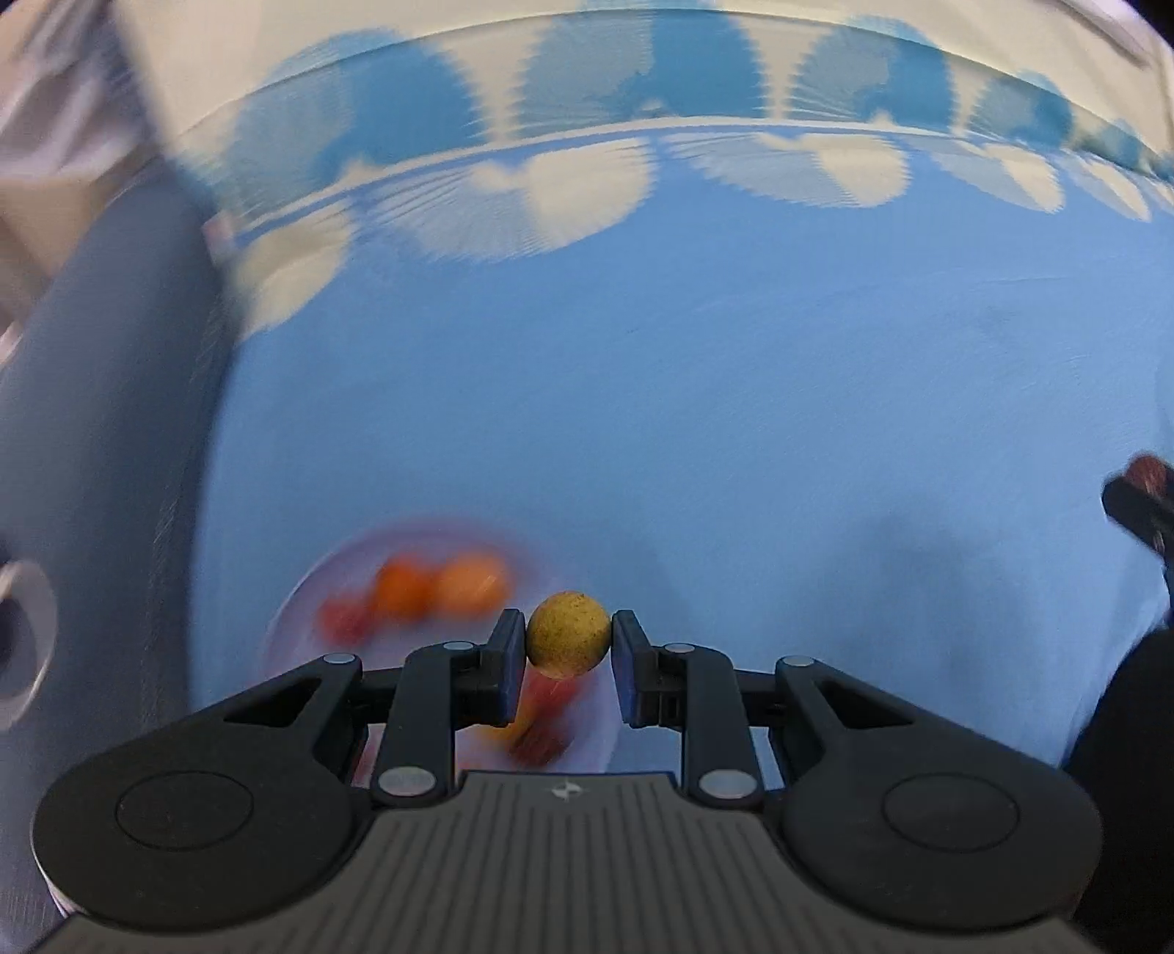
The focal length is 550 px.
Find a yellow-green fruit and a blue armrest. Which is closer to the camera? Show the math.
Yellow-green fruit: pixel (569, 634), depth ≈ 13.4 cm
Blue armrest: pixel (111, 379), depth ≈ 27.3 cm
Compare the depths: 13.4 < 27.3
Closer: yellow-green fruit
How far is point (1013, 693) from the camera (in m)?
0.22
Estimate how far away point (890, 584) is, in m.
0.26
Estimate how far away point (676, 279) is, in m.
0.39
